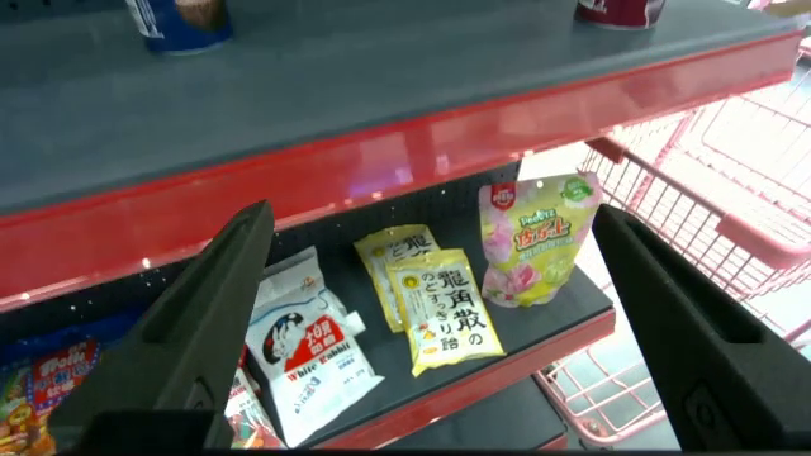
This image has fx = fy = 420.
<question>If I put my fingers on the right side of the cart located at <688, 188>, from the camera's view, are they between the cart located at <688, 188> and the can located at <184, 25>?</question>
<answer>no</answer>
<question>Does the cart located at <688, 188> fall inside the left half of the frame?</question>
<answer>no</answer>
